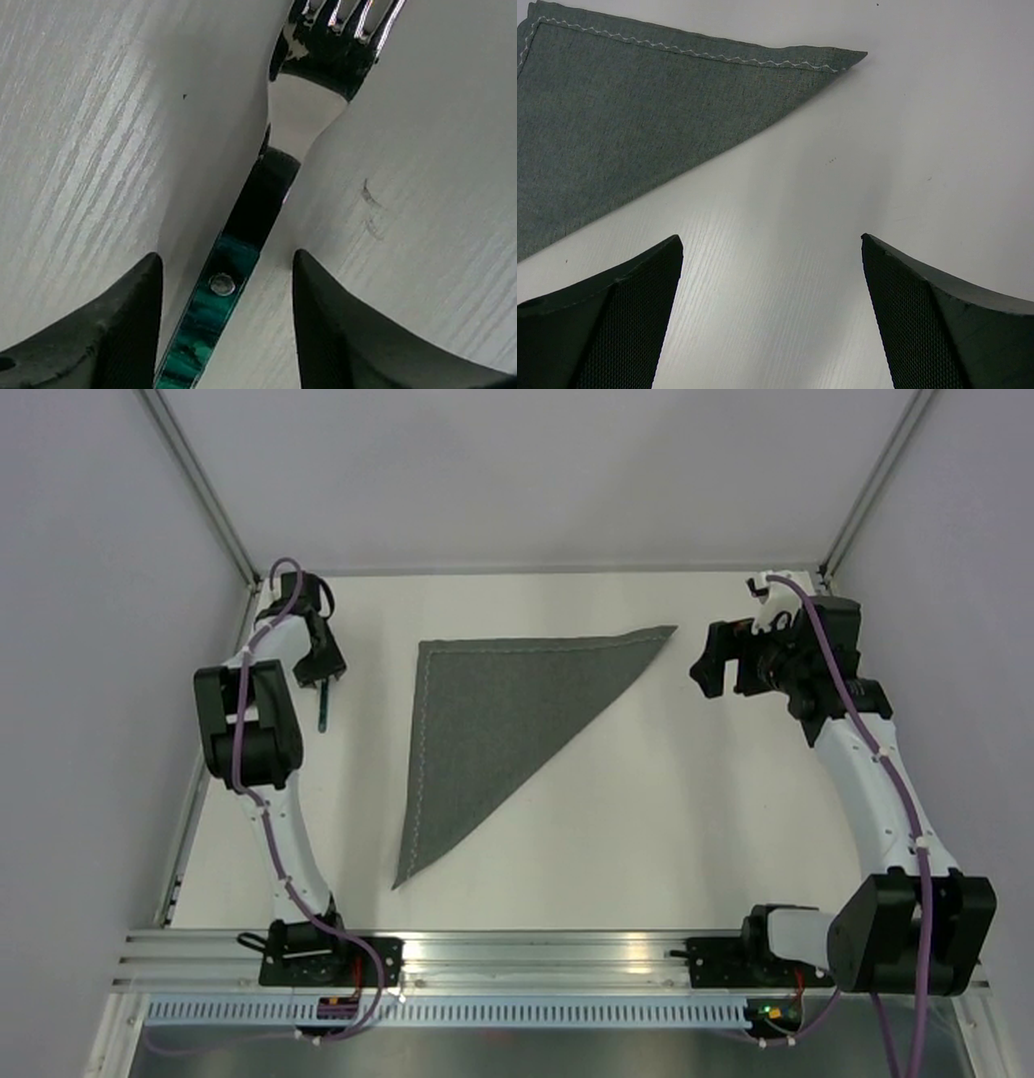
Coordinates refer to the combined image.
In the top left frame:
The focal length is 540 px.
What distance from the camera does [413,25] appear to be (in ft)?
0.428

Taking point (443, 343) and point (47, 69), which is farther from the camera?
point (443, 343)

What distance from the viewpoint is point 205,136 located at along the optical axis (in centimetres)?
14.0

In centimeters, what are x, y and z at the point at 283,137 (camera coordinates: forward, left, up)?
(13.6, -0.6, 1.4)

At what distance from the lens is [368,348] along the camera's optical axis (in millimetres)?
83

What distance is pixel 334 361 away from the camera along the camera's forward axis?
8.3cm

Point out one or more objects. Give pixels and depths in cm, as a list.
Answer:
- fork (309, 102): 13.3 cm

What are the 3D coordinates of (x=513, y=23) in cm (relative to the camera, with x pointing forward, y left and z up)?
(13.1, -6.1, 4.1)

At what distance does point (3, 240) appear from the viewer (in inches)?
5.94

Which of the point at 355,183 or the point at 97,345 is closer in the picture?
the point at 97,345

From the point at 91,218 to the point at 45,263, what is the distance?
0.068ft

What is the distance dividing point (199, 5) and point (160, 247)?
6.6 centimetres

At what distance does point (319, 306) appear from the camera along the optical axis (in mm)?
103

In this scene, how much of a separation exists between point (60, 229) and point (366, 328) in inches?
3.72

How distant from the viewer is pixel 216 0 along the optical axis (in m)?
0.128

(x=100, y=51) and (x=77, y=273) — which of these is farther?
(x=77, y=273)

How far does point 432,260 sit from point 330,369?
78mm

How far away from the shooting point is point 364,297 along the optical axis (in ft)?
0.519
